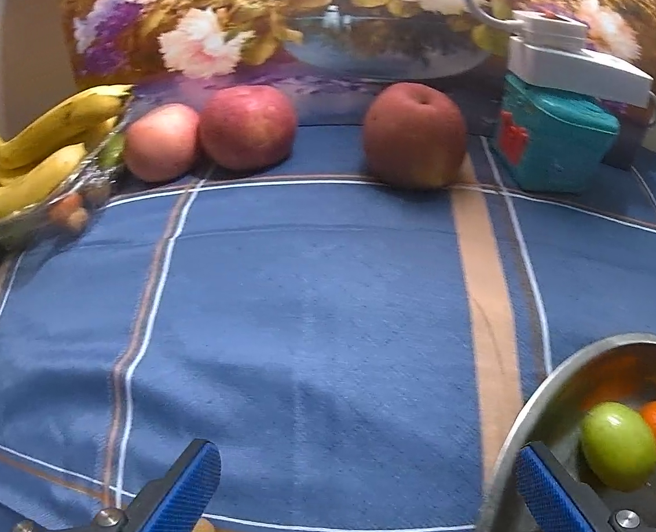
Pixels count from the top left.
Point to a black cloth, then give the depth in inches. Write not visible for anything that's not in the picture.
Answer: not visible
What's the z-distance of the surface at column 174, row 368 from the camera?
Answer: 7.0 inches
